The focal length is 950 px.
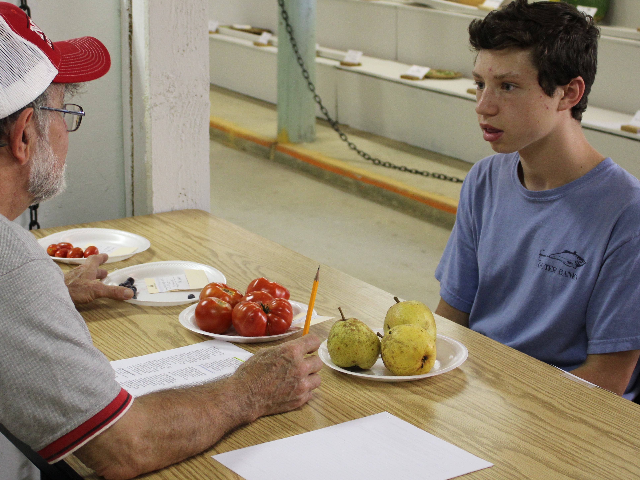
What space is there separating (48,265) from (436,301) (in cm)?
342

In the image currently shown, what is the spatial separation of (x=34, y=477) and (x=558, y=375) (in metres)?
1.89

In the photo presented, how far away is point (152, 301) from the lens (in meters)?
2.31

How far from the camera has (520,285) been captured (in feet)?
7.62

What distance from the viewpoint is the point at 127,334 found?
84.0 inches

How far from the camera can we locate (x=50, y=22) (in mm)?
3094

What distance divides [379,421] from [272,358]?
0.77 feet

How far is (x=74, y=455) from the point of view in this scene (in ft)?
5.20

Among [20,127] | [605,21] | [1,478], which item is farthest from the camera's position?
[605,21]

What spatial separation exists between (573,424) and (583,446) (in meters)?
0.09

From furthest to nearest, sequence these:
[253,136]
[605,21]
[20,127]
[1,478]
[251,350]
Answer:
1. [253,136]
2. [605,21]
3. [1,478]
4. [251,350]
5. [20,127]

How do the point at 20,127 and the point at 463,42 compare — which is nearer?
the point at 20,127

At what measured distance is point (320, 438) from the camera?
1.68m

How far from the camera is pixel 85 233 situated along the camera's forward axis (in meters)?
2.79

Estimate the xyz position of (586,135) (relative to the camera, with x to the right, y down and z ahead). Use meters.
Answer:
(1.59, -0.63, 5.78)

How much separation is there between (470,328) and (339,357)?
57cm

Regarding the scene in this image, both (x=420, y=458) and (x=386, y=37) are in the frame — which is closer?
(x=420, y=458)

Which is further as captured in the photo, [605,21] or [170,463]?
[605,21]

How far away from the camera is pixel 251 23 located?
948cm

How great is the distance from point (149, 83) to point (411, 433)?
1706mm

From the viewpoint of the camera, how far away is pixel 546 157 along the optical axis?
2.27m

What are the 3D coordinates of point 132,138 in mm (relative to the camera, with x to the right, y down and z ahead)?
(-653, -353, 3273)

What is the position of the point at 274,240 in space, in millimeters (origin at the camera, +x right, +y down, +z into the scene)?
(-278, 3, 5730)
